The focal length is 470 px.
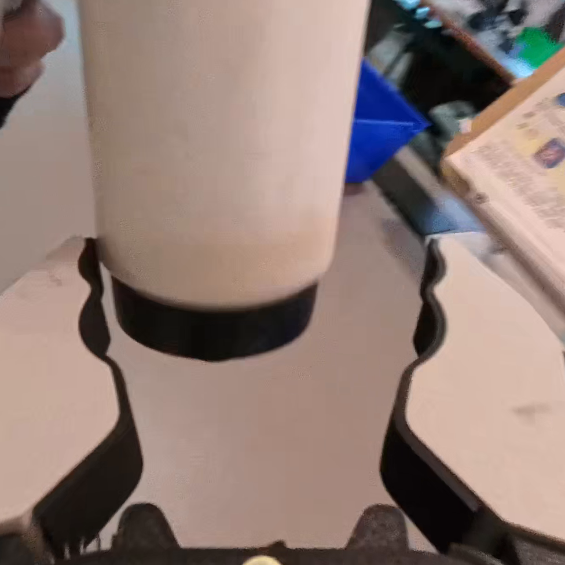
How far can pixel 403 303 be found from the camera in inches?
19.05

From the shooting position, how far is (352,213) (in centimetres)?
54.3

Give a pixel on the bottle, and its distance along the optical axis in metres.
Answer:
[223, 18], 0.083 metres

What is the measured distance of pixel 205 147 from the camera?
0.094m

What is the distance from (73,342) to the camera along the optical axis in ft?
0.282

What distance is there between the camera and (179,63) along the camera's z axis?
8.7 centimetres

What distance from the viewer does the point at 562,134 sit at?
457 mm

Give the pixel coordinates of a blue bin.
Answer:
(380, 121)

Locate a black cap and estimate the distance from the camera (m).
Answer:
(211, 328), 0.116 m

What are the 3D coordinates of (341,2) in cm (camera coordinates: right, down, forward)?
(1.2, -5.6, 9.0)

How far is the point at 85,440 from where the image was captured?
0.227ft

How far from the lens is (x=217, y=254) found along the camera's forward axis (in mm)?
106
